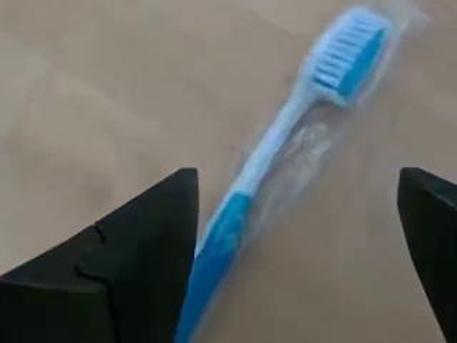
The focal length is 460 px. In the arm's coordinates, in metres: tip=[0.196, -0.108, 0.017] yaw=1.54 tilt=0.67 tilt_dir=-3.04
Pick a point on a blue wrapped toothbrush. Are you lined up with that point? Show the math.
Blue wrapped toothbrush: pixel (287, 139)
Spot straight below the gripper: (299, 195)
Offset right in the image ≈ -0.002 m
Offset up in the image ≈ 0.016 m
Image right, in the arm's axes = (cos(yaw), sin(yaw)) = (cos(1.54), sin(1.54)) = (0.031, 1.000)
Image up, in the arm's axes = (-sin(yaw), cos(yaw)) = (-1.000, 0.031)
Move = offset right · image right + offset up · image up = -0.002 · (0.031, 1.000) + 0.016 · (-1.000, 0.031) = (-0.016, -0.002) m
Goal = tip + move = (0.196, -0.108) + (-0.016, -0.002) = (0.180, -0.110) m
Length of the move = √((-0.016)² + (-0.002)²) = 0.016 m
Lined up (within 0.02 m)? 0.016 < 0.02, so yes
